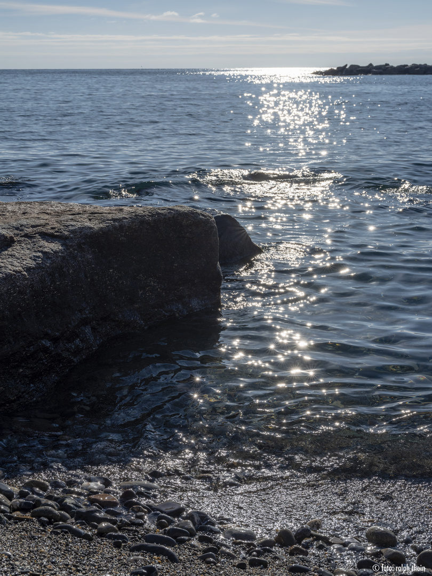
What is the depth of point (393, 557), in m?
2.672
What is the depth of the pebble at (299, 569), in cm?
256.2
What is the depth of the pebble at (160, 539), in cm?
268.8
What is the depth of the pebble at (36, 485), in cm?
318.4
